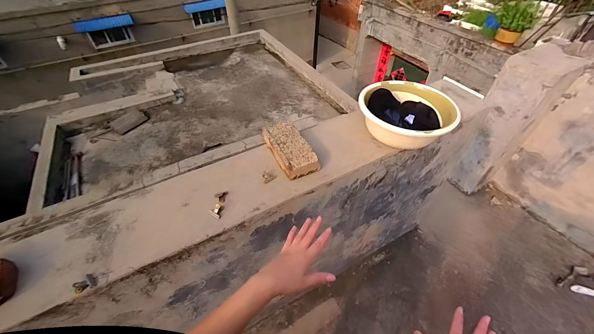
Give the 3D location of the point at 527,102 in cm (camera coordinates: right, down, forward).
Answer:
(127.9, -36.0, 141.2)

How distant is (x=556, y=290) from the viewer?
146.5 centimetres

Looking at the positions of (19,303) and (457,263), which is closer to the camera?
(19,303)

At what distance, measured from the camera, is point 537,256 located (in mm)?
1617

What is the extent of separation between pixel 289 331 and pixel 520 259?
4.936 ft

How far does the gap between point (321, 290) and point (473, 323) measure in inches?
32.20

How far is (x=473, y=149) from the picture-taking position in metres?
1.78

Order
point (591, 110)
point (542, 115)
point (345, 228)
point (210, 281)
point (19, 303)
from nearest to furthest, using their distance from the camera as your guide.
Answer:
point (19, 303) → point (210, 281) → point (345, 228) → point (591, 110) → point (542, 115)

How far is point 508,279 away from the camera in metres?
1.52

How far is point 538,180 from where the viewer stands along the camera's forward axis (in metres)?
1.75

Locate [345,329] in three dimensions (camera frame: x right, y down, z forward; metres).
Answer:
(0.257, 0.861, 1.350)

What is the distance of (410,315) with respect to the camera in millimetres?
1372

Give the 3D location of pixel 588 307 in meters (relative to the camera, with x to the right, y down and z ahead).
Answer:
(1.608, 0.771, 1.401)

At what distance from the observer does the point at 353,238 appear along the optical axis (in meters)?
1.29

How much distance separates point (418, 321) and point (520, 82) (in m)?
1.42

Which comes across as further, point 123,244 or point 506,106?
point 506,106

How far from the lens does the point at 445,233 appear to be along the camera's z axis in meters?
1.74

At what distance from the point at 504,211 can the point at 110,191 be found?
2.79 metres

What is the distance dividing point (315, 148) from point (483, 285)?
4.693 feet

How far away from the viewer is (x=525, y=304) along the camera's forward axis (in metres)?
1.43

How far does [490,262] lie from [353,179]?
1.37 metres

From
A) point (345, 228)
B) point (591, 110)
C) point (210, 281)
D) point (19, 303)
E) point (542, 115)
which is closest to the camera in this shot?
point (19, 303)

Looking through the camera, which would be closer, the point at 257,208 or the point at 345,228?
the point at 257,208
